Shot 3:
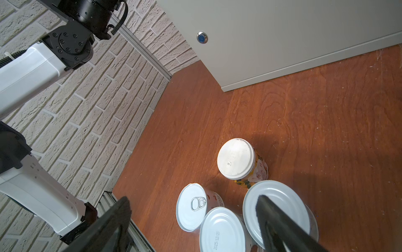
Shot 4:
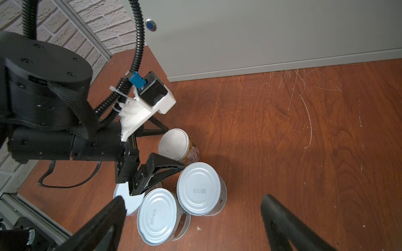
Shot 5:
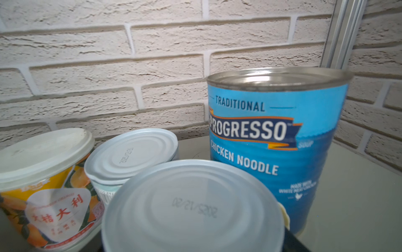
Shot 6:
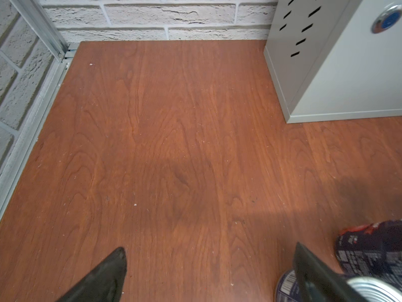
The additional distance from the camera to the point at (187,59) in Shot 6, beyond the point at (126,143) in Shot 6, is one hundred three millimetres.
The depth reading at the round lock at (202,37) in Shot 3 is three hundred thirty-two millimetres.
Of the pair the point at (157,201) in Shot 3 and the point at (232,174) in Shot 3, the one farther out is the point at (157,201) in Shot 3.
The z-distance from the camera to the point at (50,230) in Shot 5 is one hundred four millimetres.
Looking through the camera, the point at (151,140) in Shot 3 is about six hundred forty-eight millimetres away.
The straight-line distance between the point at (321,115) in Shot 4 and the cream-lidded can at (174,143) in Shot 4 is two hundred ninety millimetres.
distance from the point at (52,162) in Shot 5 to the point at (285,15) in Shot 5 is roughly three hundred ninety-eight millimetres
